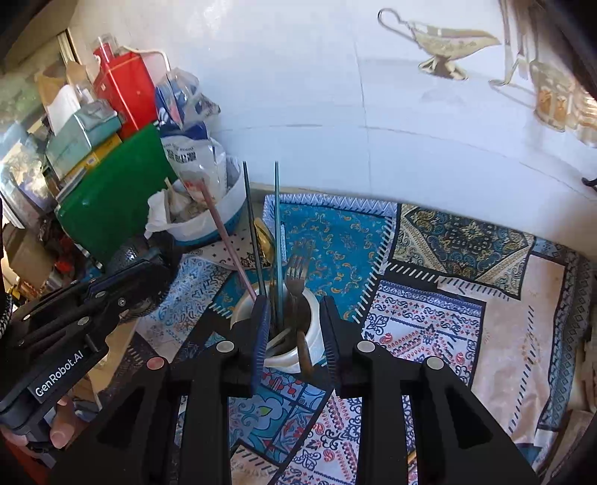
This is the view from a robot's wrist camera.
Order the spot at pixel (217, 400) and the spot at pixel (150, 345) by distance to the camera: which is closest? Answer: the spot at pixel (217, 400)
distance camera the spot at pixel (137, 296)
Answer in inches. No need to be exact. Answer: 4 in
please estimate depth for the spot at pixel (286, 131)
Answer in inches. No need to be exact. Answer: 13 in
